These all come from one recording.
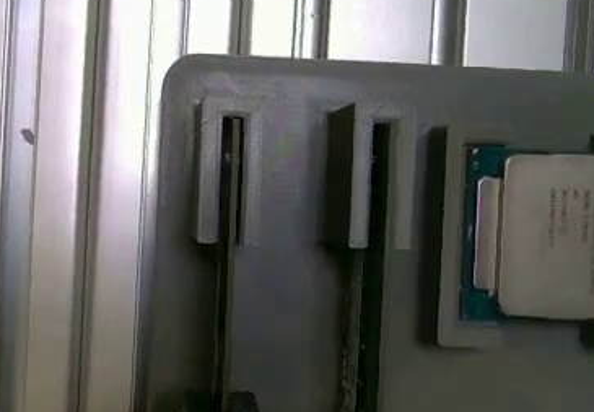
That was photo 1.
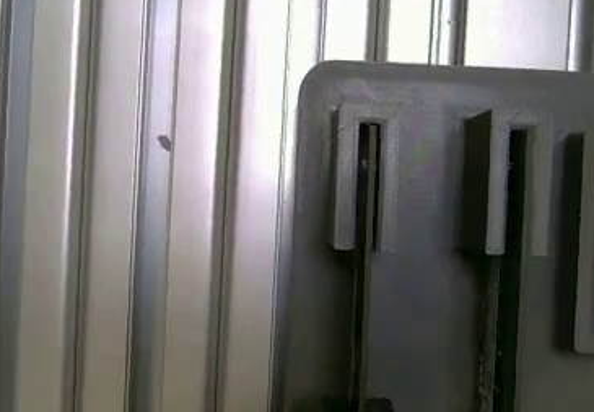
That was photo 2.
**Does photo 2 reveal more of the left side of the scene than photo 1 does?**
yes

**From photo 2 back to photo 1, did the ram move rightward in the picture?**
no

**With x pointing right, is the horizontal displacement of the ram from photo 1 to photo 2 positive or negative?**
positive

